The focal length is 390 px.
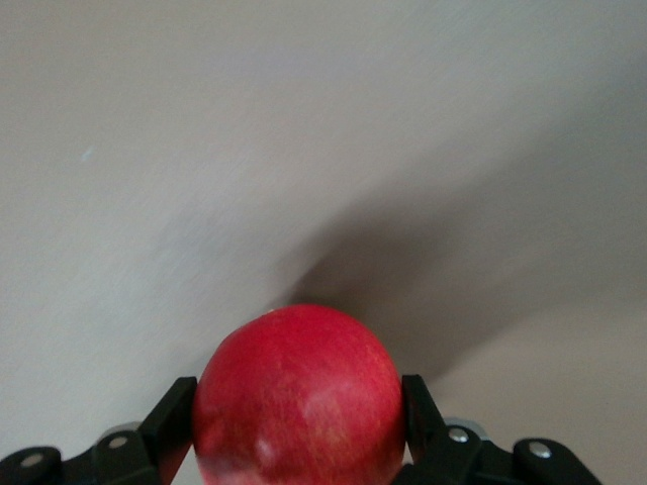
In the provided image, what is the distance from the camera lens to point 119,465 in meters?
0.10

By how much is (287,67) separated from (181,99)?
4.8 centimetres

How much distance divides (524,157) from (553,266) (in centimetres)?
4.9

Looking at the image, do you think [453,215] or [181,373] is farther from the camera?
[181,373]

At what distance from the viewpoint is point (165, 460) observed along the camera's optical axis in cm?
11.8

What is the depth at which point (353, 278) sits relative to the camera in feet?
0.58

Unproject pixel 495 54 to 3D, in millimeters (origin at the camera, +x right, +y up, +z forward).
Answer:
(64, 72, 146)

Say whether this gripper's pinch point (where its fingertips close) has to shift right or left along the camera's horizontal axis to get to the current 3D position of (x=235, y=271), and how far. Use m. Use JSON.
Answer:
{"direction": "left", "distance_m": 0.032}

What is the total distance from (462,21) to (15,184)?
212mm

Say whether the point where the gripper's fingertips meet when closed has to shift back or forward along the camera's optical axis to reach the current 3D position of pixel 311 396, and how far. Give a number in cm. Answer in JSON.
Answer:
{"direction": "back", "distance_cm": 4.7}

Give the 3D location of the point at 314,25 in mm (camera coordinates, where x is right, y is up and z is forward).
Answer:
(-4, 85, 151)

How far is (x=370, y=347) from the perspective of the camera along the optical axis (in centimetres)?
13.7

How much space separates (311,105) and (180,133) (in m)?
0.06

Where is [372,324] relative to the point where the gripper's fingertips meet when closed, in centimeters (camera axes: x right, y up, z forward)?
(3.3, 2.2, 2.0)

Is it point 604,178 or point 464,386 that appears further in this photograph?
point 464,386

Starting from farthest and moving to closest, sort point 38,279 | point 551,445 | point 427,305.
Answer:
1. point 38,279
2. point 427,305
3. point 551,445

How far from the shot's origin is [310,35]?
0.15 meters

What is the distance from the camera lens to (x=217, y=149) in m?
0.17

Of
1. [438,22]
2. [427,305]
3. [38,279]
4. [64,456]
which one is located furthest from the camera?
[64,456]

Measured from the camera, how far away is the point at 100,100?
0.556 feet

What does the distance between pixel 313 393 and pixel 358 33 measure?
0.431 ft

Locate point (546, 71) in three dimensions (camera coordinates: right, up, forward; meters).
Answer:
(0.083, 0.065, 0.146)

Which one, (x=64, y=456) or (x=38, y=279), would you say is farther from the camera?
(x=64, y=456)

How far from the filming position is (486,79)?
149 mm

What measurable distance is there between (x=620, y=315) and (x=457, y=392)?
7.9cm

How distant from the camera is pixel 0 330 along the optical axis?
214 mm

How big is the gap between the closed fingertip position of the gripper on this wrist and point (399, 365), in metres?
0.05
